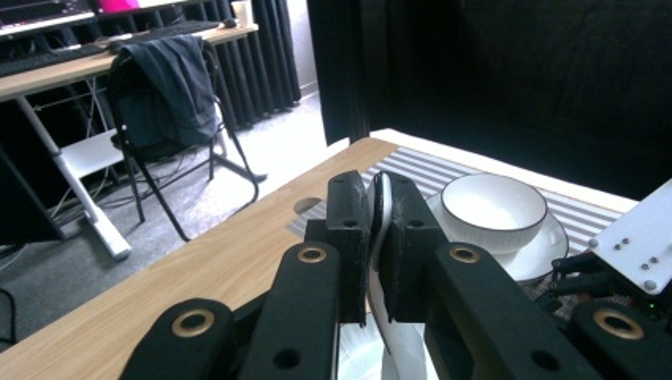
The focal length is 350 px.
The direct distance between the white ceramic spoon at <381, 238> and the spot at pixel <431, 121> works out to one hundred fifty-nine centimetres.
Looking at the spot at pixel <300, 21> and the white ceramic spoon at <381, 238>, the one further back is the spot at pixel <300, 21>.
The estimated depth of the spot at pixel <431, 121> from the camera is one hundred fifty-eight centimetres.
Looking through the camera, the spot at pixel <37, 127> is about one hundred thirty-six centimetres away.
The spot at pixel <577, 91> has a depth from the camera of one hundred eleven centimetres.
